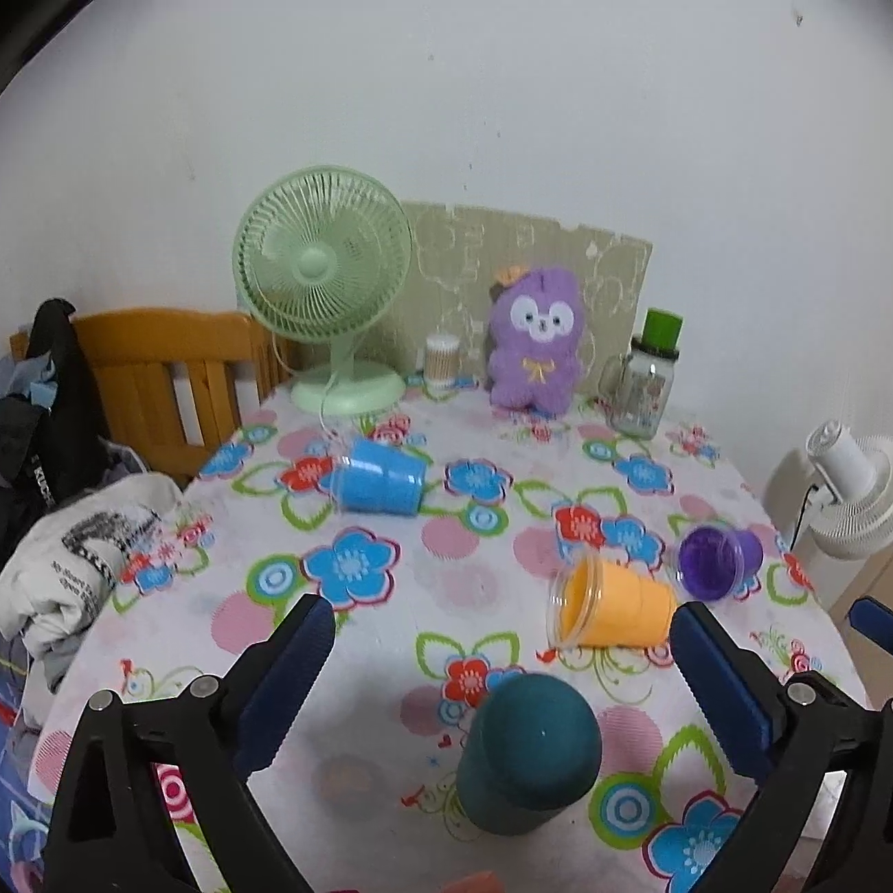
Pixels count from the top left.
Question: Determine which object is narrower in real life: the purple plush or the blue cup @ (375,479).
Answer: the blue cup

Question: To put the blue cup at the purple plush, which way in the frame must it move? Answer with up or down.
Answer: up

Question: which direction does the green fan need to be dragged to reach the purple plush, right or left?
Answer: right

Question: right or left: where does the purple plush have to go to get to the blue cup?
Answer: left

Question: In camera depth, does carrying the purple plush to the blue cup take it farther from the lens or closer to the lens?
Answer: closer

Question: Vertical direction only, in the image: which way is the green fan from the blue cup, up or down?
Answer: up

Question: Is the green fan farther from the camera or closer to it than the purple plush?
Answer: closer

